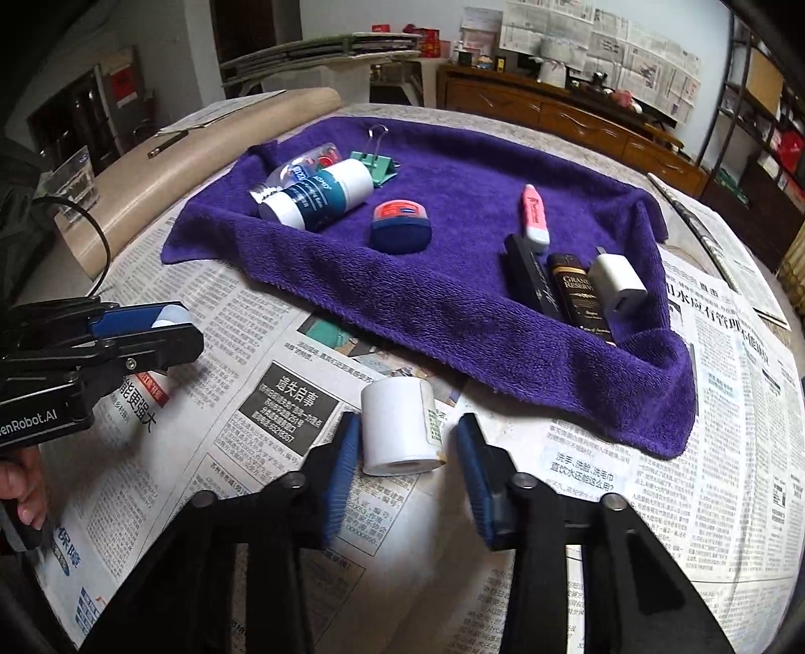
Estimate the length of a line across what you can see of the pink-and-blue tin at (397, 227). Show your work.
Physical size ≈ 3.5 cm
Endpoints: (370, 227), (431, 227)
Size in the image = 431 − 370 = 61 px
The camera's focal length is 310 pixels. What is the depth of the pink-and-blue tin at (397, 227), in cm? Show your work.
Distance = focal length × physical size ÷ size in the image = 310 × 3.5 ÷ 61 = 17.8 cm
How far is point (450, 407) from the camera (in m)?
0.131
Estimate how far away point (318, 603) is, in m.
0.084
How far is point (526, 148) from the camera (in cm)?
22.3
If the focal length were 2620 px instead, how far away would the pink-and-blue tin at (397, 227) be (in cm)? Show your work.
Distance = focal length × physical size ÷ size in the image = 2620 × 3.5 ÷ 61 = 150.3 cm
